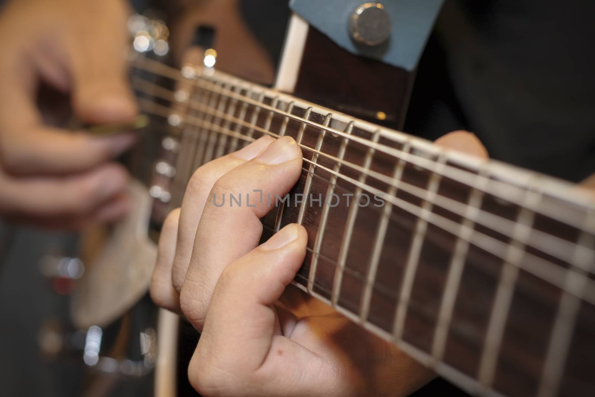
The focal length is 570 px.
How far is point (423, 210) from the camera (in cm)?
14.6
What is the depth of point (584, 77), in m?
0.198
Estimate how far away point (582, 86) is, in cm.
19.8
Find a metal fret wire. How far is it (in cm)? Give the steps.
Position in the image: (454, 277)
Edges: (435, 359), (476, 190)
Size in pixels = √((476 − 435)² + (359 − 190)²) = 174 px
True size ≈ 4.3 cm
Depth = focal length × true size / size in pixels = 570 × 4.3 / 174 = 14.1 cm
